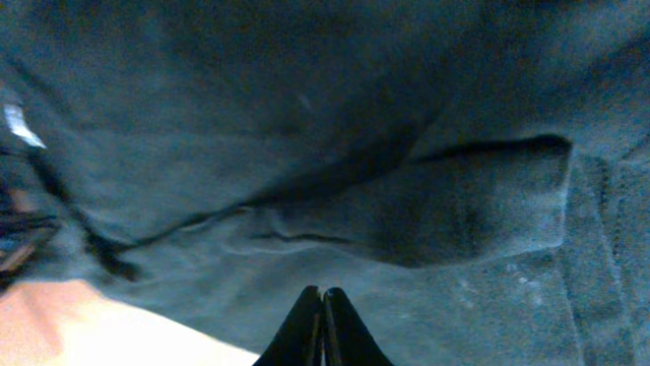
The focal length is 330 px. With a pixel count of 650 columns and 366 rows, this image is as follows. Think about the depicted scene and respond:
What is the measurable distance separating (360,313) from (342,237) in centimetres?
4.1

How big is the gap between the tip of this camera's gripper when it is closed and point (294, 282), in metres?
0.071

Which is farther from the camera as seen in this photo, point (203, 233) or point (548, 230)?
point (203, 233)

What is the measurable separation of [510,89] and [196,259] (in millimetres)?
184

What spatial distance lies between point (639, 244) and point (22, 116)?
390 mm

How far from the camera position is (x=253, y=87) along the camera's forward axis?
131 mm

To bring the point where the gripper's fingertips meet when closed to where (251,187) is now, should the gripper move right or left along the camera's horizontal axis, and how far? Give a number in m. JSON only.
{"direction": "left", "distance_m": 0.033}

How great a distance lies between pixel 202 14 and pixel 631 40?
134mm

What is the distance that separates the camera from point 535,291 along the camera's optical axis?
0.101m

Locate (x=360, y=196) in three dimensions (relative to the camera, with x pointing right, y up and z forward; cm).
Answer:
(1.4, -0.5, 12.1)

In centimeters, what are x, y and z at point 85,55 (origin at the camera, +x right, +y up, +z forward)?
(-13.9, 7.5, 19.2)

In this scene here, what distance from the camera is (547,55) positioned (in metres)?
0.077

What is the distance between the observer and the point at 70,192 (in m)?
0.284

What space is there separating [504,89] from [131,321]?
39.8 centimetres

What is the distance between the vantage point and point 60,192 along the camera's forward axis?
0.295m

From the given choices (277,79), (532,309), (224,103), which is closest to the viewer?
(532,309)

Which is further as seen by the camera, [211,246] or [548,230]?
[211,246]

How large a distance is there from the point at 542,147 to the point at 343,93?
0.060 m

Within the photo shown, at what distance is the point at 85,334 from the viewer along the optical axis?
504mm

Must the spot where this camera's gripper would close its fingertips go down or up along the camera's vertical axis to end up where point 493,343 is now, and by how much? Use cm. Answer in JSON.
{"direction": "down", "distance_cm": 2.2}

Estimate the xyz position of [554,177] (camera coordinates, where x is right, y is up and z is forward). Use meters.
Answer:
(0.060, 0.001, 0.085)

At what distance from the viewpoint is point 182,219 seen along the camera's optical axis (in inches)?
7.86

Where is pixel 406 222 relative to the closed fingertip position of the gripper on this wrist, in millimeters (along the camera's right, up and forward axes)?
(29, 21, 17)

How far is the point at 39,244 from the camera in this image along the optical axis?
12.75 inches

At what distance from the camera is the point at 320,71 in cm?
11.2

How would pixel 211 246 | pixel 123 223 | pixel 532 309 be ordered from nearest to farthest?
pixel 532 309, pixel 211 246, pixel 123 223

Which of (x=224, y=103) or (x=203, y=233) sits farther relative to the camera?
(x=203, y=233)
